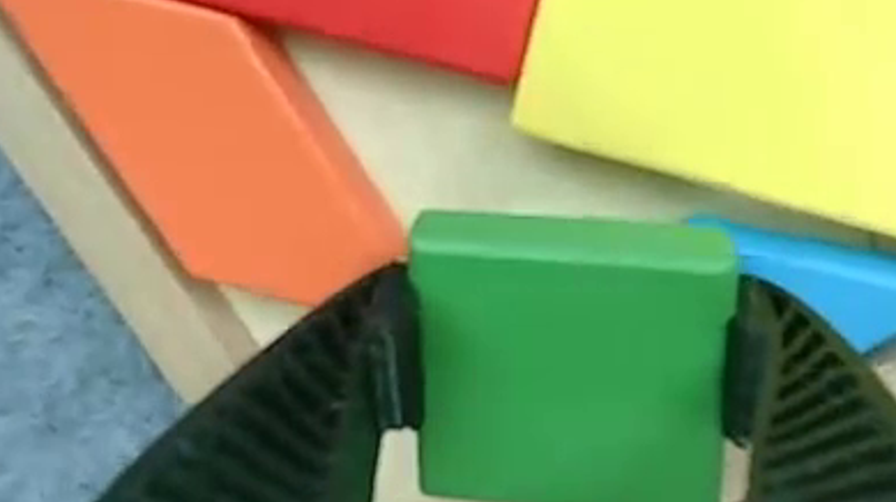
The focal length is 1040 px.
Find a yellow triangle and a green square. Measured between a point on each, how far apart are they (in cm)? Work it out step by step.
Yellow triangle: pixel (742, 33), depth ≈ 12.0 cm
Green square: pixel (572, 332), depth ≈ 11.7 cm
Difference across the image ≈ 3.9 cm
Depth difference = 12.0 - 11.7 = 0.3 cm
Total distance = sqrt(difference across the image^2 + depth difference^2) = sqrt(3.9^2 + 0.3^2) = 3.9 cm
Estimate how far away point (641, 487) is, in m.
0.12
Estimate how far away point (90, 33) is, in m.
0.13
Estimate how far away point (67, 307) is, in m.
0.15
